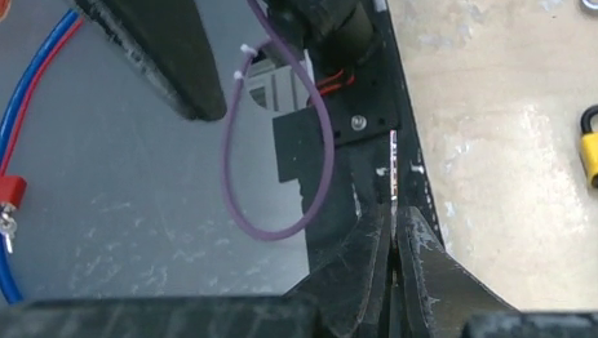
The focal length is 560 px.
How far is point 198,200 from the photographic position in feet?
1.757

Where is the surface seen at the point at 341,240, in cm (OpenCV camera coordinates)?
(3.6, 5.8, 46.4)

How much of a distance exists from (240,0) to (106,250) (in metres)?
0.280

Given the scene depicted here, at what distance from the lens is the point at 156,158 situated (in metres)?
0.573

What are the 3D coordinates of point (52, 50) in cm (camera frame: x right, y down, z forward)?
(-27.5, -13.6, 68.5)

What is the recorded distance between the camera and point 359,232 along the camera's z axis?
0.118 m

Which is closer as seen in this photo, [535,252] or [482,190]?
[535,252]

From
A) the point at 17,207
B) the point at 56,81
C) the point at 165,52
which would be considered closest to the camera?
the point at 165,52

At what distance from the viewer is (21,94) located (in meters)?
0.672

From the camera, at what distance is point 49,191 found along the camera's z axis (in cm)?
61.4

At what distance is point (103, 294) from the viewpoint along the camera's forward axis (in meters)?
0.542

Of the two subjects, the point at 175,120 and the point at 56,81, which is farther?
the point at 56,81

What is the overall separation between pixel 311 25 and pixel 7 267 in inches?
15.26

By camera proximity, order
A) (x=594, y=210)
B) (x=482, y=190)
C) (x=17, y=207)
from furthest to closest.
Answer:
(x=17, y=207) > (x=482, y=190) > (x=594, y=210)

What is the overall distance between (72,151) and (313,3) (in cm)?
33.9

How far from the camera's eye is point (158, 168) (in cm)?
56.8

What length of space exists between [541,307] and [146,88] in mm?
438

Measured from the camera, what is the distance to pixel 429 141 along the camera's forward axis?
18.42 inches

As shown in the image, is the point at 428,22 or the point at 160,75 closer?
the point at 160,75

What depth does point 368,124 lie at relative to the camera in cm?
48.4

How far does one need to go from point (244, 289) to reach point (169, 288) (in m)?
0.072

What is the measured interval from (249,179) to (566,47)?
0.302m

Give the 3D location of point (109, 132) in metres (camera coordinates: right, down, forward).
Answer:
(-0.188, -0.039, 0.610)
